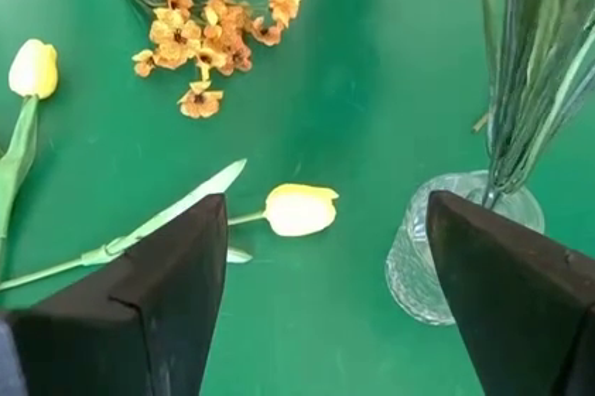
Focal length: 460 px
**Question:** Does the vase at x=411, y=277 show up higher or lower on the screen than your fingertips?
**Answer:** lower

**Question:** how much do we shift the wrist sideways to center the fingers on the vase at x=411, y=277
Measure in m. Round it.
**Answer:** right: 0.07 m

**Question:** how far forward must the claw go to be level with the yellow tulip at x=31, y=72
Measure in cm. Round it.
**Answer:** about 25 cm

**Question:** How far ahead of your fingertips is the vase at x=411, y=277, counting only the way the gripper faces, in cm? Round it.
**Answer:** about 14 cm

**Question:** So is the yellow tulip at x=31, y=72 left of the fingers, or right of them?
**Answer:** left

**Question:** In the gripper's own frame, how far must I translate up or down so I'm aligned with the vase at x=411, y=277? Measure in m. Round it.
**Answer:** down: 0.12 m

